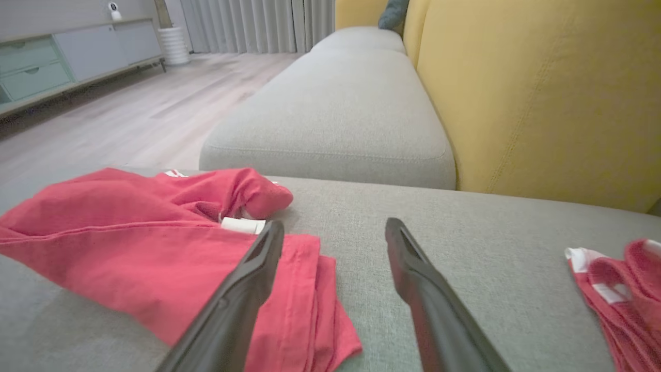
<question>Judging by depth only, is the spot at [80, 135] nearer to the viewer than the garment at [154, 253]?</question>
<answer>No</answer>
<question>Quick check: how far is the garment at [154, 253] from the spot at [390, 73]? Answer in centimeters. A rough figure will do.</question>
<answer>Roughly 91 centimeters</answer>
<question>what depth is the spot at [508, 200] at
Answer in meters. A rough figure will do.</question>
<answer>Roughly 0.34 meters</answer>
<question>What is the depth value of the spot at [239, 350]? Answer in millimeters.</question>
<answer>Roughly 65 millimeters</answer>
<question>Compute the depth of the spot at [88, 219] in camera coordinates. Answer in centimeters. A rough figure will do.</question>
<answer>Roughly 19 centimeters</answer>
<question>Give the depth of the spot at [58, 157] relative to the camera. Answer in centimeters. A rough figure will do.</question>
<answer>Roughly 123 centimeters</answer>
